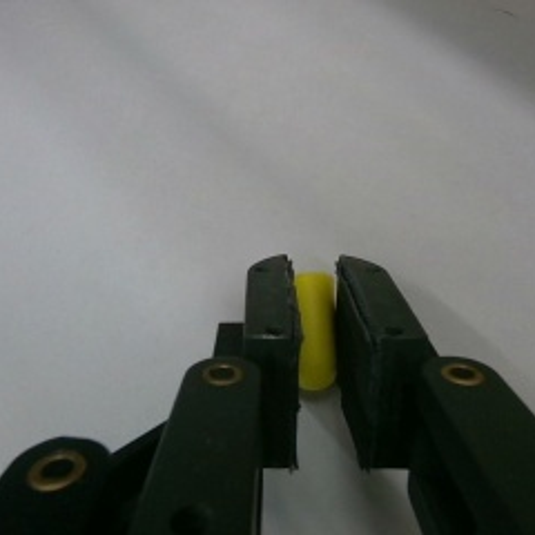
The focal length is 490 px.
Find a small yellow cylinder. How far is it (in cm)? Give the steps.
Location: (313, 284)
Edges: (314, 272), (317, 388)
Span in the image = sqrt((317 - 314)^2 + (388 - 272)^2) = 116 px
Actual span ≈ 2.2 cm
Distance from the camera = focal length * actual span / span in the image = 490 * 2.2 / 116 = 9.3 cm
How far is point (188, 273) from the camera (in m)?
0.120
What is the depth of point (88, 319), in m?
0.116
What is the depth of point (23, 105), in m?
0.151
